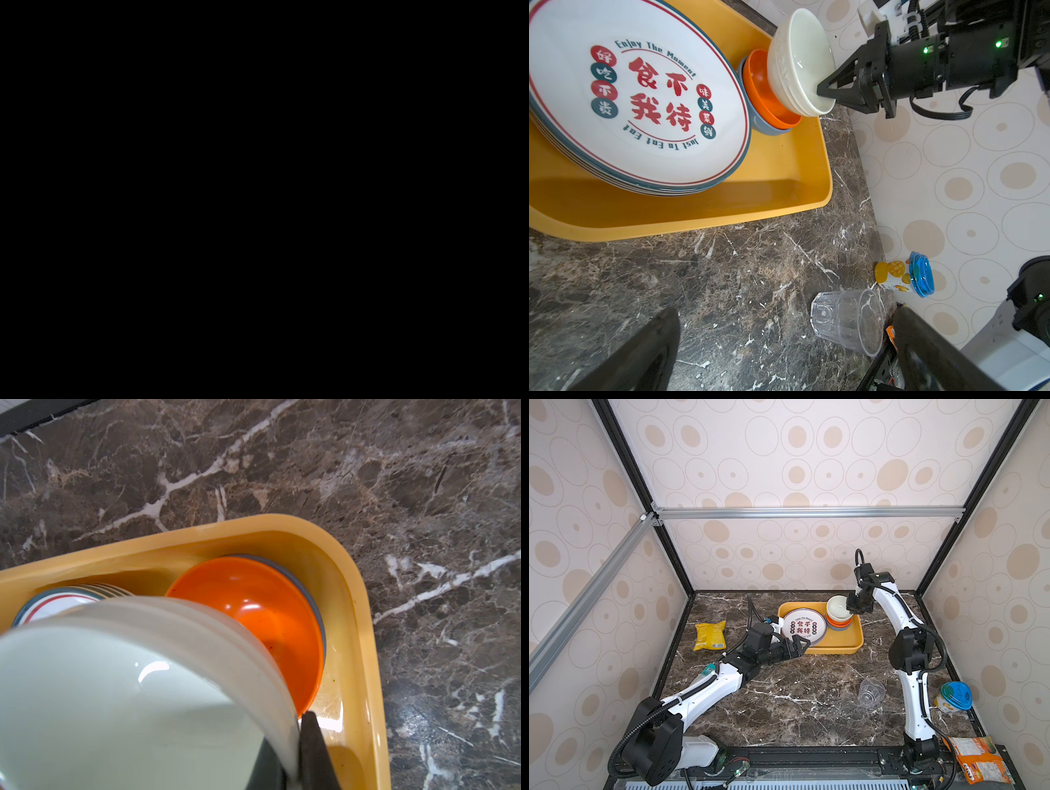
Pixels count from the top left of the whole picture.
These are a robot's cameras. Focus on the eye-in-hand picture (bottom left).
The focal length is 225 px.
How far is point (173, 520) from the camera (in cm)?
20.3
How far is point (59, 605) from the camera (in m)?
0.19
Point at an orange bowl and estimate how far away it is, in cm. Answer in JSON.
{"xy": [261, 620], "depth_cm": 17.2}
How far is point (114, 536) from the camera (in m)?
0.22
